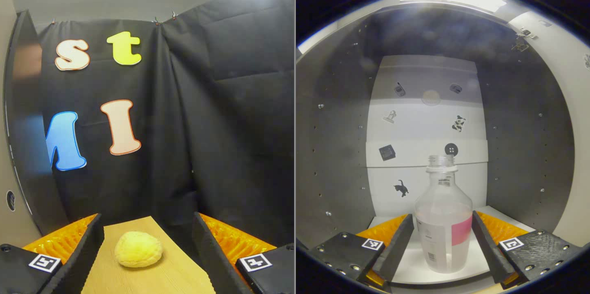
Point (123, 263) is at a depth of 44.3 cm.
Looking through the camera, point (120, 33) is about 82.0 cm away.
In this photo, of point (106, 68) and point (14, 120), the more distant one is point (106, 68).
